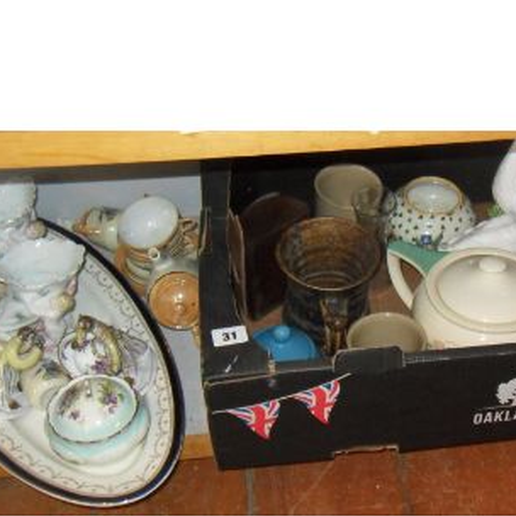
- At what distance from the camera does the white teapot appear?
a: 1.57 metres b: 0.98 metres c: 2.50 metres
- a
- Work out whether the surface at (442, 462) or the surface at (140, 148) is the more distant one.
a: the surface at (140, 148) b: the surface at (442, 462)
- b
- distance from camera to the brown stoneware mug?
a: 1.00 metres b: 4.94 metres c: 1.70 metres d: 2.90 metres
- c
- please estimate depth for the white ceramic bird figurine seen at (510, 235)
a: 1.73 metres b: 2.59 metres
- a
